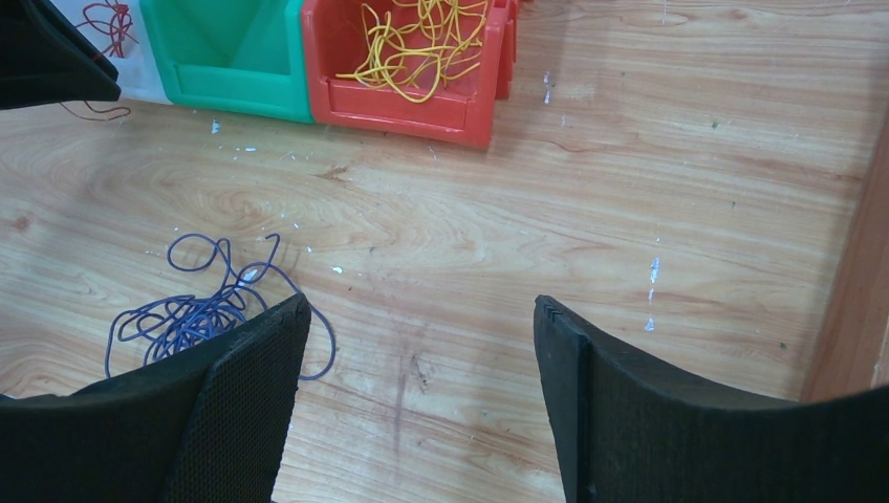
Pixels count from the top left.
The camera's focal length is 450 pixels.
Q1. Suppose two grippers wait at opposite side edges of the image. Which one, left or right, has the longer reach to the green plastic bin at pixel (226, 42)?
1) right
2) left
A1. 1

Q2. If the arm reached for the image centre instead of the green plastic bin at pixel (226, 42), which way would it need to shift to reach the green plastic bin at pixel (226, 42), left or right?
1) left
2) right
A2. 1

